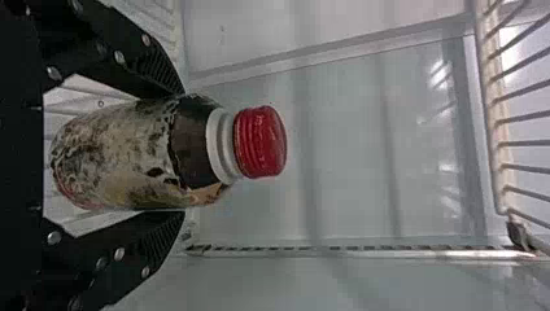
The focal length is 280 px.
In the real world, how wide is the red-capped bottle? (in cm) No need to be exact. Number only. Answer: 6
Can u tell how long the red-capped bottle is
(in cm) No need to be exact. Number only. Answer: 14
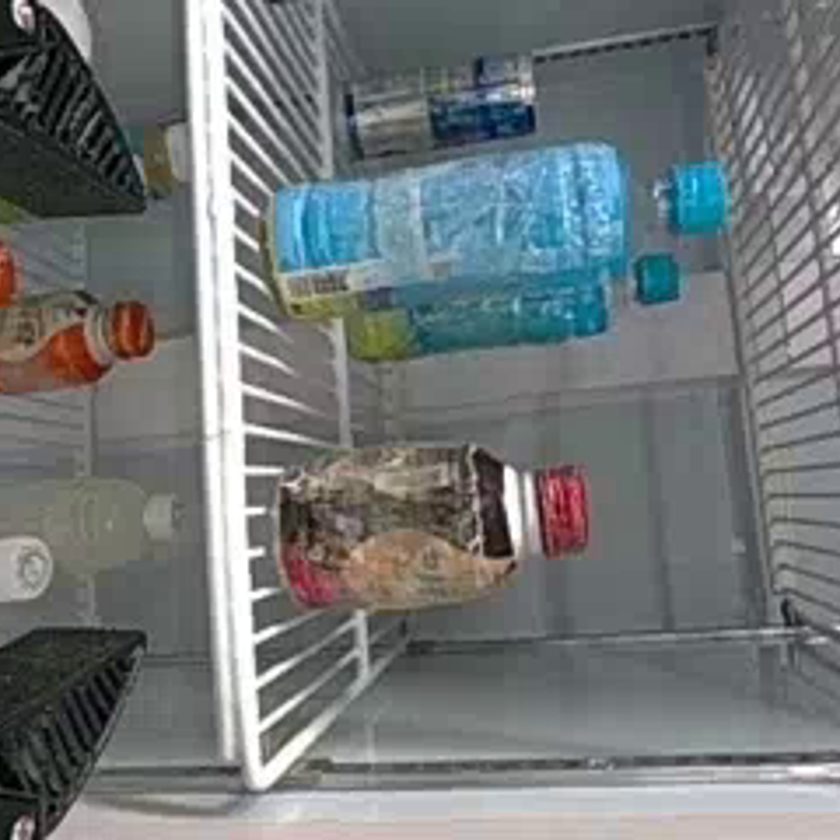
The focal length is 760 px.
In the real world, how wide is the red-capped dark plastic bottle? (in cm) No need to be exact. Number only. Answer: 7
Can u tell how long the red-capped dark plastic bottle is
(in cm) No need to be exact. Number only. Answer: 13
